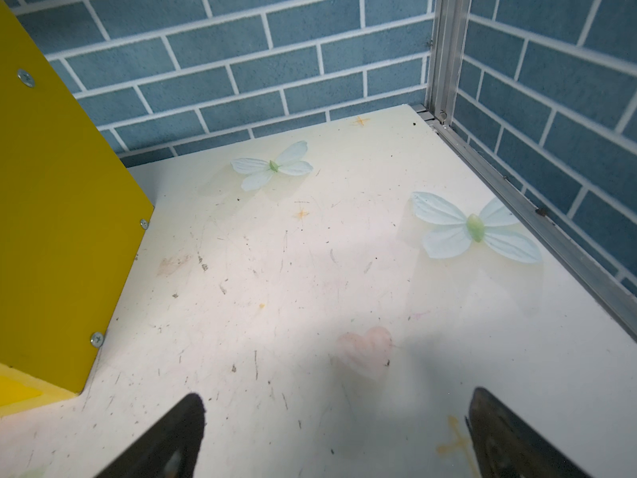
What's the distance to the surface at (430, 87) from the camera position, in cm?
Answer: 41.5
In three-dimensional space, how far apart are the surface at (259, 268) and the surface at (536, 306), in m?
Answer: 0.207
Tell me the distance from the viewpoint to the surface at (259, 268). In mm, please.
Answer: 236
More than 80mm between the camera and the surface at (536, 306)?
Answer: yes
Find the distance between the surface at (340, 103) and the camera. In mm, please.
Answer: 422
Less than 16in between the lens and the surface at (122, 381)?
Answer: yes
